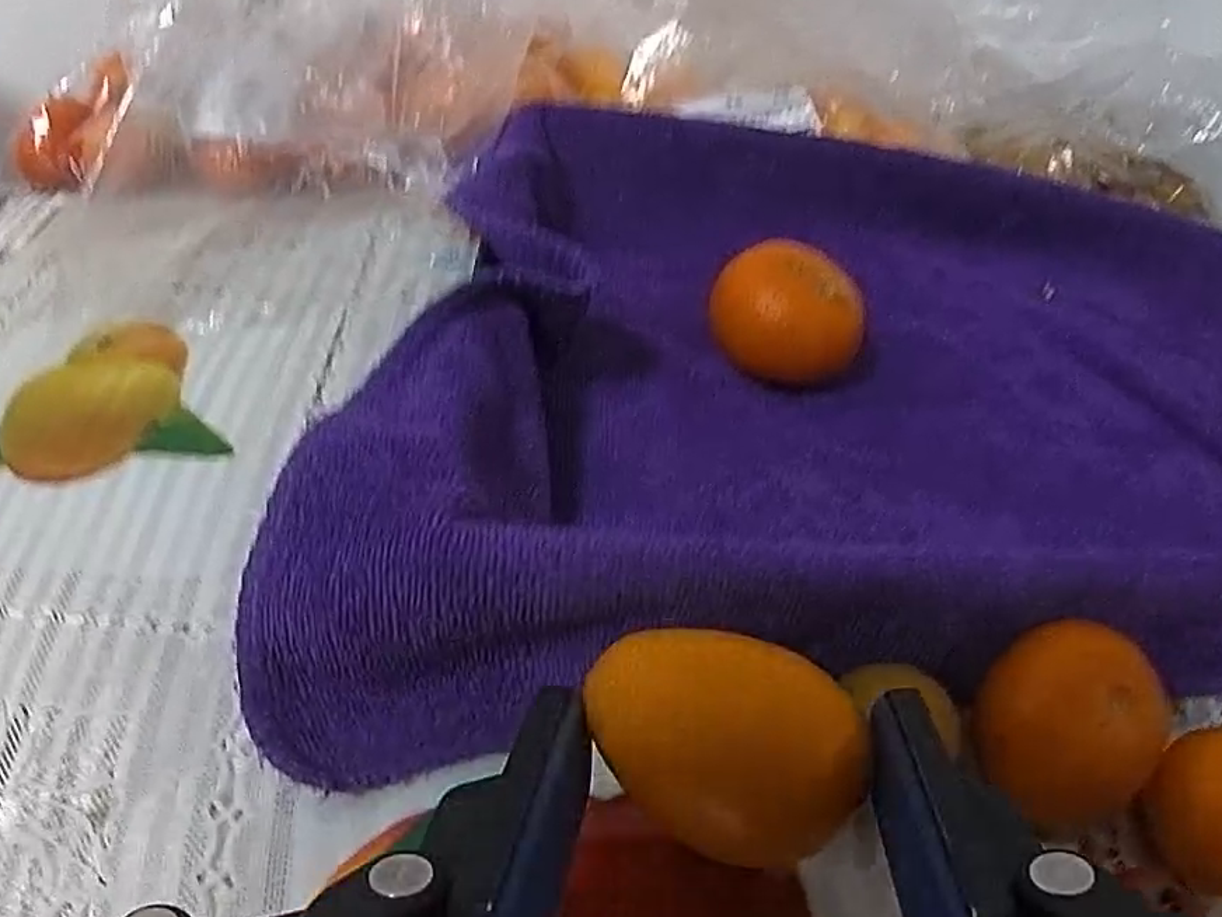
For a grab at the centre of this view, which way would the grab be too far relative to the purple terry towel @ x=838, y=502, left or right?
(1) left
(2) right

(1)

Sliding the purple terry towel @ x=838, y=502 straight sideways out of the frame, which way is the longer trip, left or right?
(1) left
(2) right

(1)

